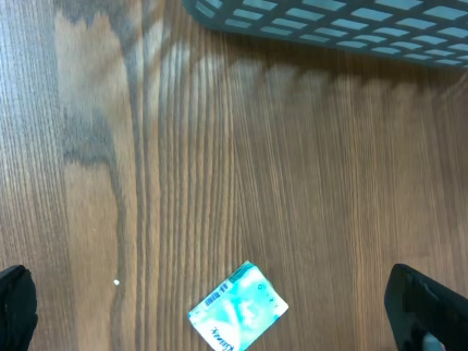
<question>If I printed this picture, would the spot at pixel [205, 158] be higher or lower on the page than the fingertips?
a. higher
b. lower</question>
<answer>a</answer>
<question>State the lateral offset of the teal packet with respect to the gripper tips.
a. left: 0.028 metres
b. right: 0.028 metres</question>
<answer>b</answer>
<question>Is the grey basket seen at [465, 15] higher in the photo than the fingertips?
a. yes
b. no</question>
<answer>a</answer>
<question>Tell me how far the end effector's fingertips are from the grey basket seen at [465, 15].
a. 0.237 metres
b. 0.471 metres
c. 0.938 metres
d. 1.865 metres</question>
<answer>a</answer>
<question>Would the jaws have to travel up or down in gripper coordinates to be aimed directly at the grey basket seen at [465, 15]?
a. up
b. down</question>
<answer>a</answer>
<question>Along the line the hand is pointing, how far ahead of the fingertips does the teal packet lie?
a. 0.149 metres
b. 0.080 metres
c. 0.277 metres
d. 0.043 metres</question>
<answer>a</answer>
